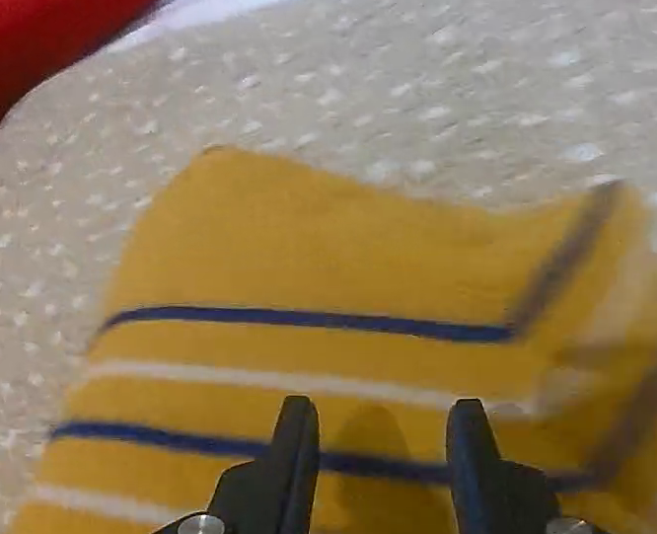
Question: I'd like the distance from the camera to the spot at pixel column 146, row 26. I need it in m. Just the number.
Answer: 0.784

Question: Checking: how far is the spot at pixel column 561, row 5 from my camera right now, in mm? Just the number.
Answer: 444

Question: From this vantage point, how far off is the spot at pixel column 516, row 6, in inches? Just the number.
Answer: 18.2

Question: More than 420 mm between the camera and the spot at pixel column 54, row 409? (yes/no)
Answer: no

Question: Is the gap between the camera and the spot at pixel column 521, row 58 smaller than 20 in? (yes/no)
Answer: yes

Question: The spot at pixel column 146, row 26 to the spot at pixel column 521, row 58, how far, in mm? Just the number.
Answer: 581

